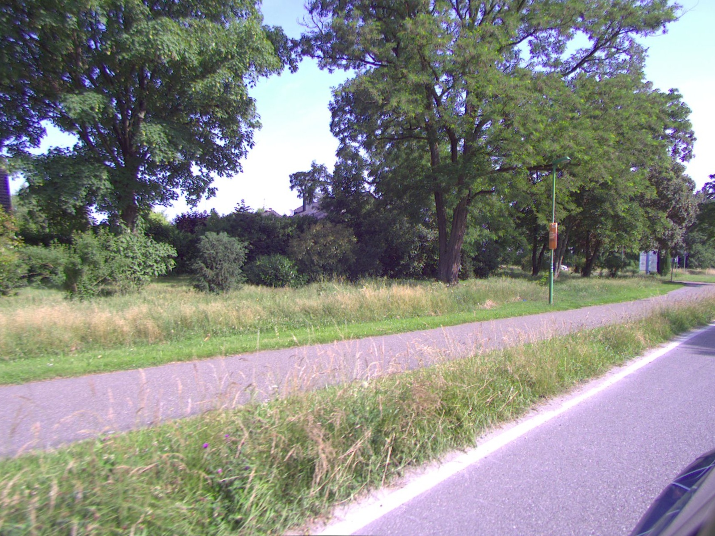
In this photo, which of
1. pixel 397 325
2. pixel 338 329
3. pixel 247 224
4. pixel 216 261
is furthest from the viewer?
pixel 247 224

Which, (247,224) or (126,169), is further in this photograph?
(247,224)

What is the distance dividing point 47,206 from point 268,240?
43.3 feet

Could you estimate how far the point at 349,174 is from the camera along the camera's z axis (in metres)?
28.1

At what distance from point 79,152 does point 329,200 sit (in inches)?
665

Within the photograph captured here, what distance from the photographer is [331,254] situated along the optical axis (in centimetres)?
1946

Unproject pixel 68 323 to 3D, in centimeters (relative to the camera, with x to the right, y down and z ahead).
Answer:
(-458, 84, 675)

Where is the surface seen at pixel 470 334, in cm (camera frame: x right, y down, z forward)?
(227, 130, 913)

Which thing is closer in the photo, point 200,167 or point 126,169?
point 126,169

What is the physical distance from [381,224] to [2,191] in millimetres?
21448

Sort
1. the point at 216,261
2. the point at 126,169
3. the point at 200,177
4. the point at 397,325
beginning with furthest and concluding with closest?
the point at 200,177 > the point at 126,169 > the point at 216,261 > the point at 397,325

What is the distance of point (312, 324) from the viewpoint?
942 cm

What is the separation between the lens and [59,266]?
36.7 feet

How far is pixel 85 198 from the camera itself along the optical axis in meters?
14.7

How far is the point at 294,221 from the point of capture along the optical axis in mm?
29763

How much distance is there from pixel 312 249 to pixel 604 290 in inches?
541

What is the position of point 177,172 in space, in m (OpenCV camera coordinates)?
(-8.77, -4.48, 21.02)

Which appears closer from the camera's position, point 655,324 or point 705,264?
point 655,324

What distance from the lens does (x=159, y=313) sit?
7.57 meters

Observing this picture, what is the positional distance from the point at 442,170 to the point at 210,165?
389 inches

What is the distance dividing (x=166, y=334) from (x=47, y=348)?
1.75 meters

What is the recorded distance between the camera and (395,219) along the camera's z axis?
27.2 m

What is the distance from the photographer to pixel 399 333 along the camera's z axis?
30.5ft
